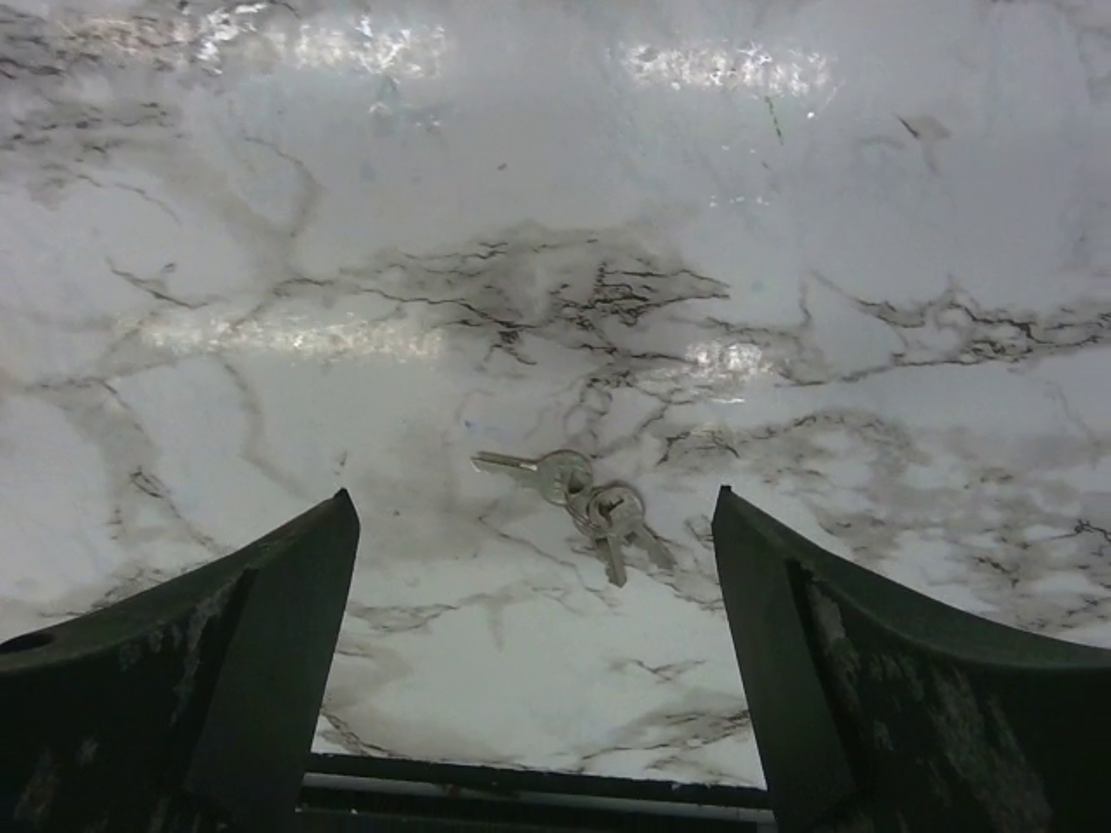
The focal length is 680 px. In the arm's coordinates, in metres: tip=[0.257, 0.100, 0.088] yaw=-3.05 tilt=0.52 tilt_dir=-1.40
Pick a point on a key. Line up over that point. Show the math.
Key: at (561, 476)
Going straight down, the gripper lands at: (549, 400)
Error right in the image: about 0.004 m
Error up in the image: about -0.026 m
Image right, in the arm's axes = (cos(yaw), sin(yaw)) = (cos(-3.05), sin(-3.05)) = (-0.996, -0.091)
Image up, in the arm's axes = (-sin(yaw), cos(yaw)) = (0.091, -0.996)
Move = error right * image right + error up * image up = 0.004 * (-0.996, -0.091) + (-0.026) * (0.091, -0.996) = (-0.006, 0.026) m
Goal = tip + move = (0.257, 0.100) + (-0.006, 0.026) = (0.251, 0.126) m
Length of the move = sqrt((-0.006)^2 + 0.026^2) = 0.027 m
Already lined up (within 0.02 m)? 0.027 >= 0.02, so no
